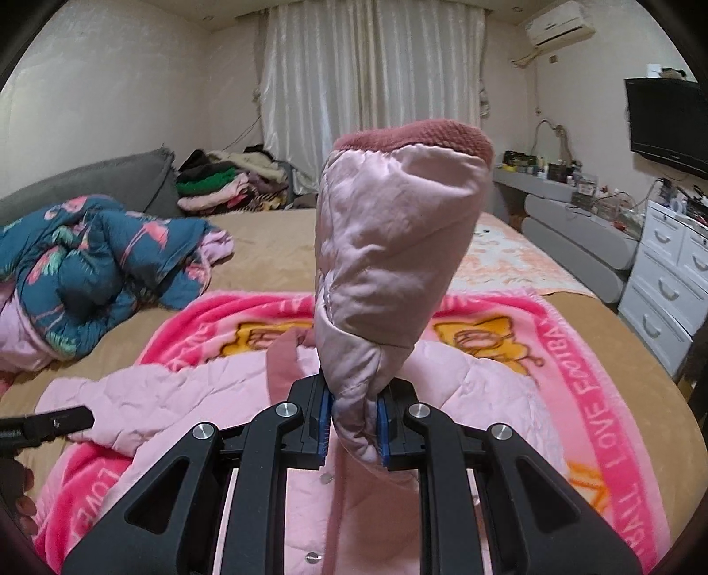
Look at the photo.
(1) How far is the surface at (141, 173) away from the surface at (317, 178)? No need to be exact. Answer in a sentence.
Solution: My estimate is 1.7 m.
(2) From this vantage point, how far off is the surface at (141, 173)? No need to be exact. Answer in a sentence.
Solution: The surface at (141, 173) sits about 1.3 m away.
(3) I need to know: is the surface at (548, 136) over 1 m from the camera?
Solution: Yes
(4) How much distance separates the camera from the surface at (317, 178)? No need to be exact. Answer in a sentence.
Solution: It's about 2.5 m away.
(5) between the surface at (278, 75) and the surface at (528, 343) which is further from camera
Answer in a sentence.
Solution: The surface at (278, 75) is further.
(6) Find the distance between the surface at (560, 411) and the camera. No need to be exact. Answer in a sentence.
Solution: That's 0.3 m.
